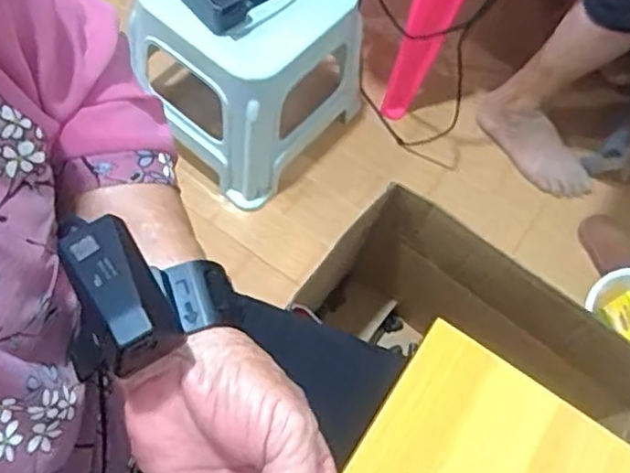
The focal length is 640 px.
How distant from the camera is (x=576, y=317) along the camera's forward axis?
27.93 inches

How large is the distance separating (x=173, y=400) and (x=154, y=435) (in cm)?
1.8

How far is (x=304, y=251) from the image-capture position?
1.032 metres

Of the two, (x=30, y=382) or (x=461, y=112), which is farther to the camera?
(x=461, y=112)

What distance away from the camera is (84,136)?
337 millimetres

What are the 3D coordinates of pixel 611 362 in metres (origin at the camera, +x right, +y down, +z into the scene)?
(0.319, 0.136, 0.720)

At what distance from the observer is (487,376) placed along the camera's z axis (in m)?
0.431

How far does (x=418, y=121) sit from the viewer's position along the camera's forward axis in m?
1.199

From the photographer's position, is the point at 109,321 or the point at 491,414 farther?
the point at 491,414

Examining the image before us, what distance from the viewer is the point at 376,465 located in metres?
0.406

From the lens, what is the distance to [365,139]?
44.75 inches

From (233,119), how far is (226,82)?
6.4cm

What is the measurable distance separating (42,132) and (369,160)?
84.5 cm

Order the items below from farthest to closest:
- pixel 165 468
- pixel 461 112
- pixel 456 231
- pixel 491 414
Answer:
pixel 461 112, pixel 456 231, pixel 491 414, pixel 165 468

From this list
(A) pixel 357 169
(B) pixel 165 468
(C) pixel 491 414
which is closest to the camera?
(B) pixel 165 468

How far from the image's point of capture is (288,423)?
27.7 centimetres

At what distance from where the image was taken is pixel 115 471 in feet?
1.401

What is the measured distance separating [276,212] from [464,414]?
67.1cm

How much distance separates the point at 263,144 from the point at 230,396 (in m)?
0.682

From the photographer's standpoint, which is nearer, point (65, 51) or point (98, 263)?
point (98, 263)

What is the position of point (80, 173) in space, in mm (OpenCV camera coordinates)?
(-126, -34, 339)

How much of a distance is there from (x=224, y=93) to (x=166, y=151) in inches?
20.47

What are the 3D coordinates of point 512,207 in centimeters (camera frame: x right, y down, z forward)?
(33.4, -5.0, 111.7)
